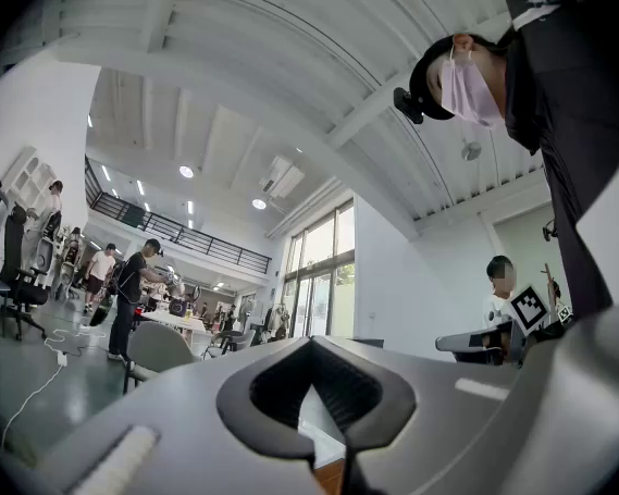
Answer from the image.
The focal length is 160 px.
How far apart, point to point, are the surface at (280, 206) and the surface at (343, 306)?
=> About 447 cm
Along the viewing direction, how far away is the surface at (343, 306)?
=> About 349 cm
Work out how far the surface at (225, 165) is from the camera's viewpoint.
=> About 552 cm
